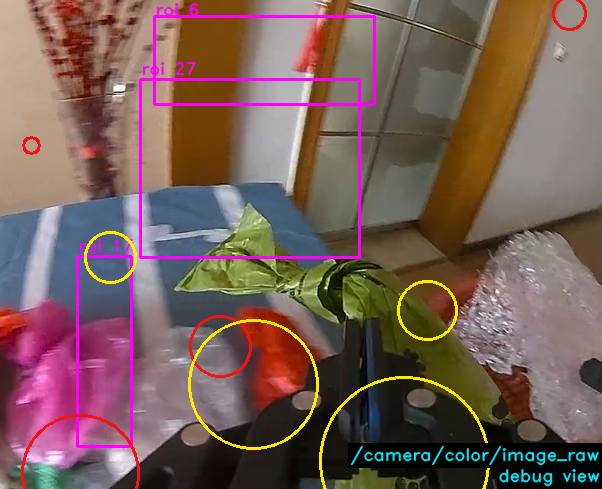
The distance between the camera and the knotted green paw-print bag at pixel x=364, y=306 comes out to 0.13 metres.
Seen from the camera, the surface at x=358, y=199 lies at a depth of 1.65 metres.
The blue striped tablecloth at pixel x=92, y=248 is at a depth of 0.37 metres.
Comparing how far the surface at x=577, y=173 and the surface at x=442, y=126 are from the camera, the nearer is the surface at x=442, y=126.
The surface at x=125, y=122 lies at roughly 0.48 metres from the camera.
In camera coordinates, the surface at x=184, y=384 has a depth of 0.21 metres.
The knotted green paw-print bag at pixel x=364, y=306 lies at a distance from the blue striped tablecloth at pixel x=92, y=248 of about 0.36 metres.
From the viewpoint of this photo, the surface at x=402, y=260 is 1.70 metres away.
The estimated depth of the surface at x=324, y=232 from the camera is 1.69 metres.
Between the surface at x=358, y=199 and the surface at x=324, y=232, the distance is 0.22 metres.
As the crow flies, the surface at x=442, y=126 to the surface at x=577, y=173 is 1.37 metres.
